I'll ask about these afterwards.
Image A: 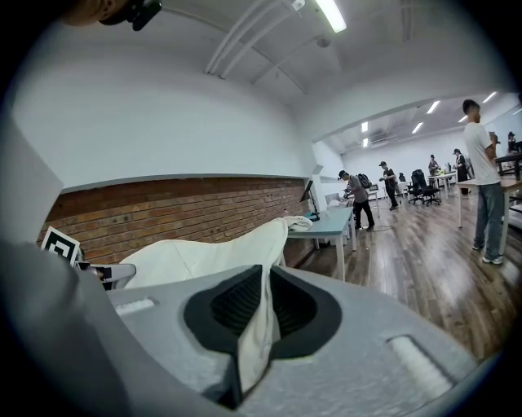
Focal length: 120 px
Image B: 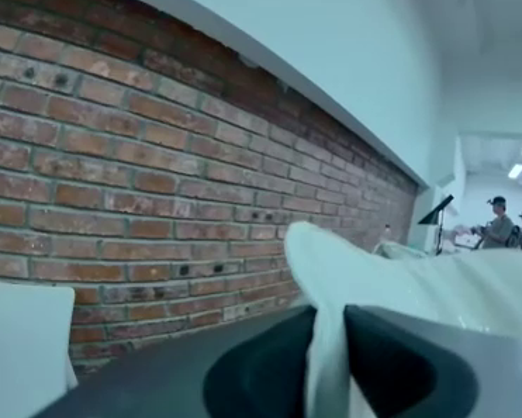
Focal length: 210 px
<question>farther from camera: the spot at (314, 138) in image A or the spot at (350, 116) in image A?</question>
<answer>spot at (314, 138) in image A</answer>
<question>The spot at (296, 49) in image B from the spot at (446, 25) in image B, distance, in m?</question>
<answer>2.22</answer>
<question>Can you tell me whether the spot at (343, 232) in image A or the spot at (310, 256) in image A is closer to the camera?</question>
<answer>spot at (343, 232) in image A</answer>
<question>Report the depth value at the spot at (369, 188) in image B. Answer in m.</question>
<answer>1.18</answer>
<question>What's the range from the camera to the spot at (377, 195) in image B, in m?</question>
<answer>1.26</answer>
